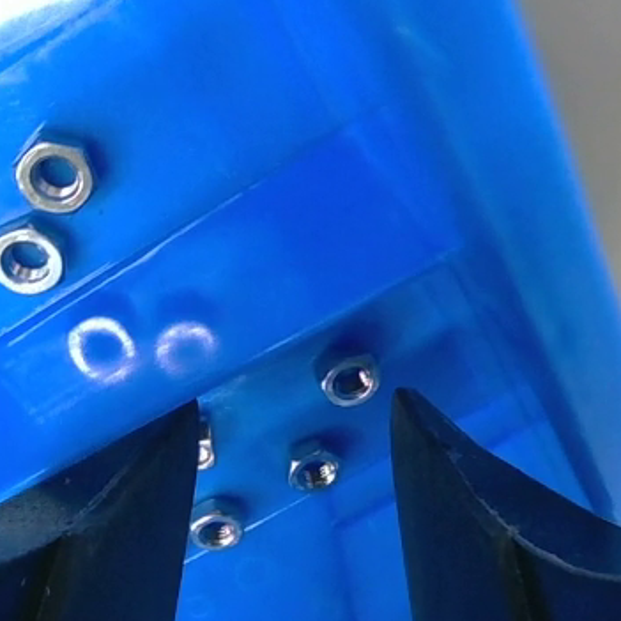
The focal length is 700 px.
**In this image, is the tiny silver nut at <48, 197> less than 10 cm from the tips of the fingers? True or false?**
true

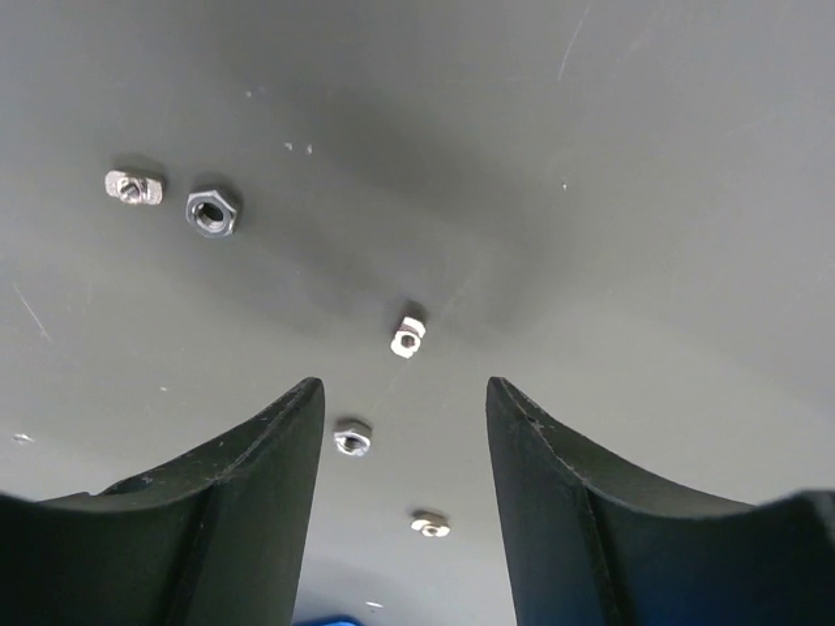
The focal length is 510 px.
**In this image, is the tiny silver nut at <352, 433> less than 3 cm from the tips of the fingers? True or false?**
false

